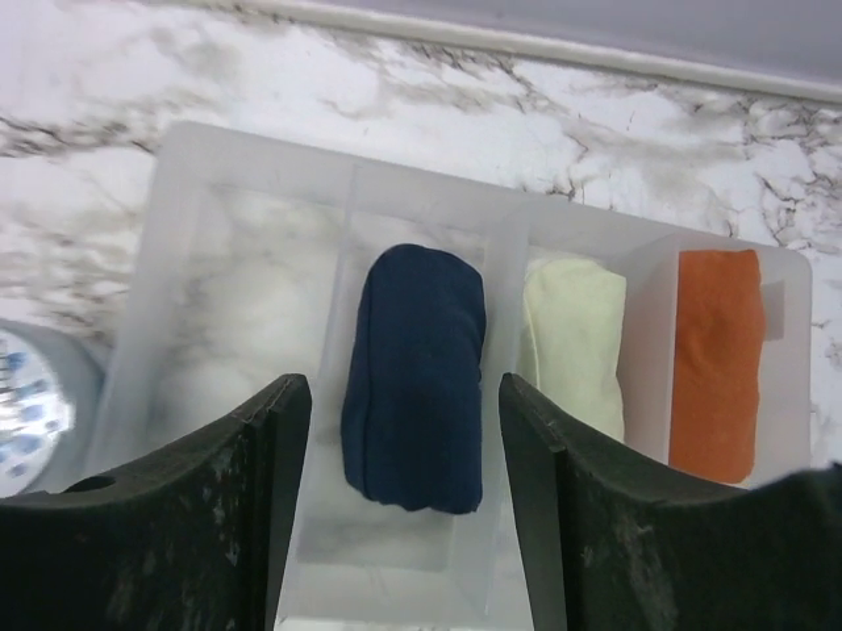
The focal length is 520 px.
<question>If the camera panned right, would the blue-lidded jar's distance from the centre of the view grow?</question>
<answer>Yes.</answer>
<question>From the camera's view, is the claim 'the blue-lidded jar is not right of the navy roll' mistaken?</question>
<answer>No.</answer>
